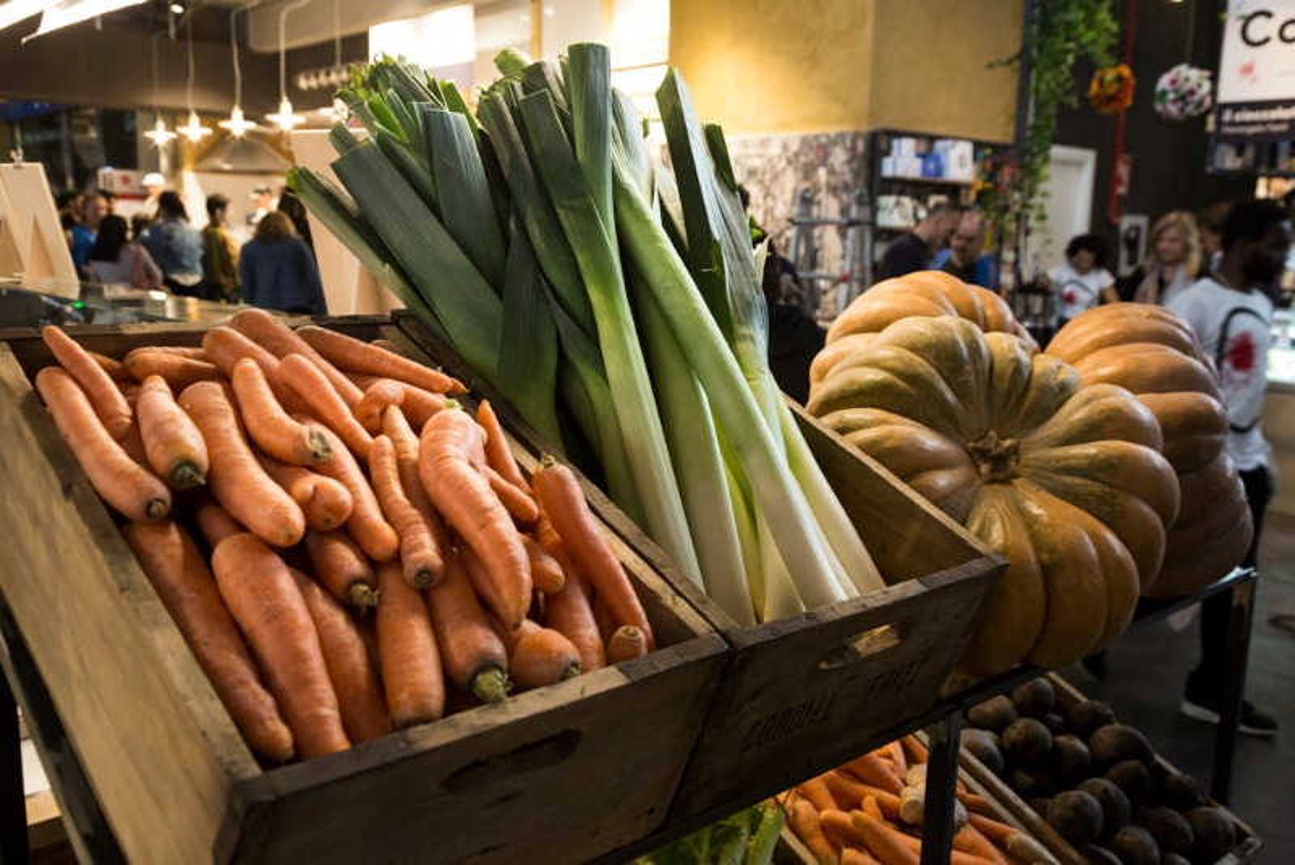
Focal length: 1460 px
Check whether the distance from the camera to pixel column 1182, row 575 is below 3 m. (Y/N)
Y
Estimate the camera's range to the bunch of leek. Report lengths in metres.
1.32
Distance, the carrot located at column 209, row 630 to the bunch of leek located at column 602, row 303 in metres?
0.48
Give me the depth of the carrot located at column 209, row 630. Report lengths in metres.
1.00
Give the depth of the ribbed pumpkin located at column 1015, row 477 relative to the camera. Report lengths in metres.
1.53
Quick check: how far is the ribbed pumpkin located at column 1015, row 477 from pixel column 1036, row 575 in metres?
0.15
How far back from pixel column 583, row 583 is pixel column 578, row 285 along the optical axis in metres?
0.22
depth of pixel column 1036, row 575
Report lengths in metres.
1.41
